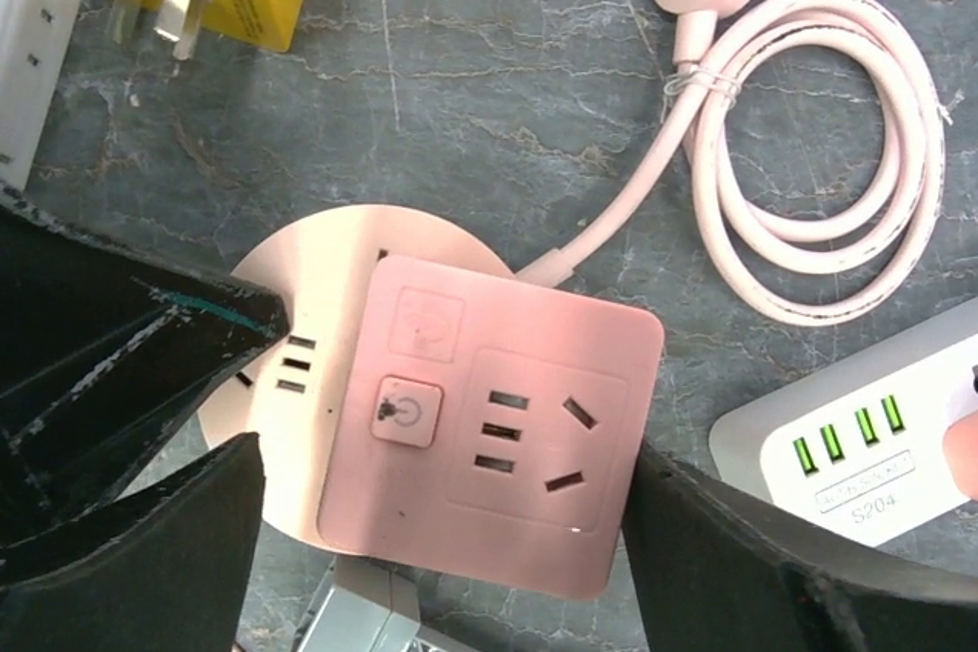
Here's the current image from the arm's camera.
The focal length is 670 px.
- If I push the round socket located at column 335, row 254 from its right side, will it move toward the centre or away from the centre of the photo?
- Away from the centre
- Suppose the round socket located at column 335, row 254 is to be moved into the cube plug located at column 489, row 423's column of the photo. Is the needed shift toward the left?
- No
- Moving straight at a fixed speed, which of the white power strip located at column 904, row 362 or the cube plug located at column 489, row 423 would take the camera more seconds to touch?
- The white power strip
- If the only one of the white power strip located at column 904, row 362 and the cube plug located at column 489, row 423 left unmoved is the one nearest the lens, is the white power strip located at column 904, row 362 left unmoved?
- No
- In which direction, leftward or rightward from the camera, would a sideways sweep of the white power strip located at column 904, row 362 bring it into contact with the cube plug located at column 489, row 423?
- Leftward
